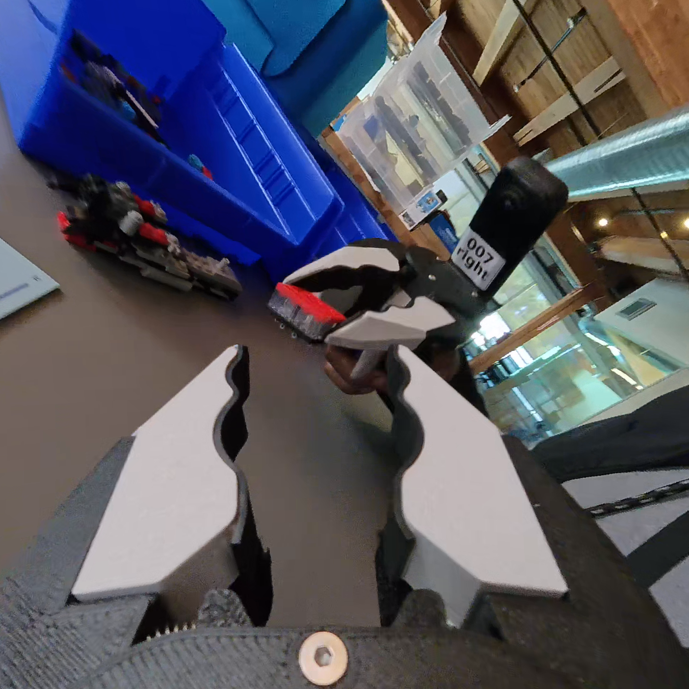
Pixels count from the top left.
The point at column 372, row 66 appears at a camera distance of 700 mm.
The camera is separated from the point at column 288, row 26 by 531 mm.
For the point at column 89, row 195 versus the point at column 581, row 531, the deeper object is the point at column 89, row 195.
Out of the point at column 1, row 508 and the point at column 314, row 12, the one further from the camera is the point at column 314, row 12.
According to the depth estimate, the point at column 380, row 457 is 358 mm from the camera.
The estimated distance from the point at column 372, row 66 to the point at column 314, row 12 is 199 mm.
